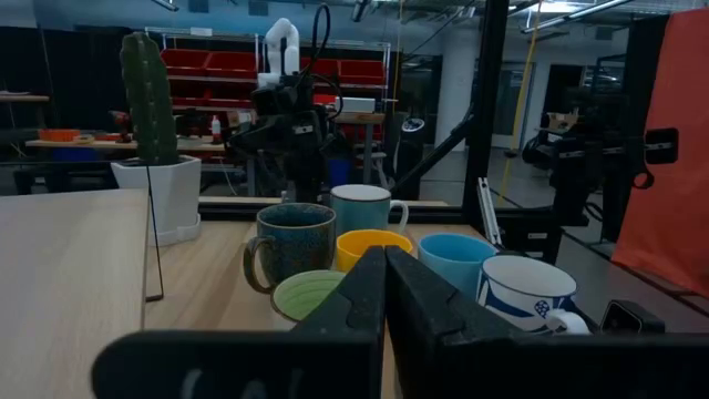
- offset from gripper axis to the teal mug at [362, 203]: left by 0.1 inches; down by 5.1 inches
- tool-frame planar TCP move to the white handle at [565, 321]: right by 6.1 inches; down by 5.2 inches
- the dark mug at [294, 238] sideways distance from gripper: left by 3.3 inches
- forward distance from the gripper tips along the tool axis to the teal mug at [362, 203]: 16.1 inches
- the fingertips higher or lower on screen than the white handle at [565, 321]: higher
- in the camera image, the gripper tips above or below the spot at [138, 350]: above
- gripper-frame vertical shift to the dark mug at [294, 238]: down by 4.9 inches
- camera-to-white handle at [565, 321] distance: 11.2 inches
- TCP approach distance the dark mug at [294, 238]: 10.9 inches
